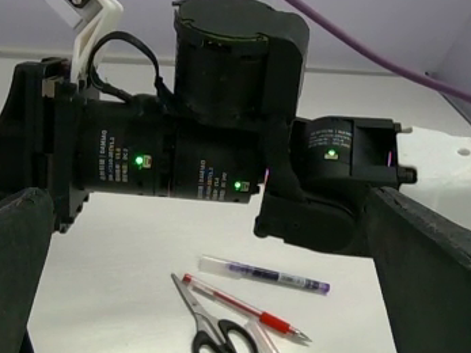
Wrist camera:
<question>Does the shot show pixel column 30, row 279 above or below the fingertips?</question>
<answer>Below</answer>
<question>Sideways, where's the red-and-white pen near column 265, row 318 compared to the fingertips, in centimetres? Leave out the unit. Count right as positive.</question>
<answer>4.3</answer>
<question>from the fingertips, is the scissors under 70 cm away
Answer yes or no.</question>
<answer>Yes</answer>
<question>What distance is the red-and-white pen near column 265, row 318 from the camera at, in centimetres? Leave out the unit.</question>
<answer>51.1</answer>
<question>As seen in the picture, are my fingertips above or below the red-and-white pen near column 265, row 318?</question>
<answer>Above</answer>
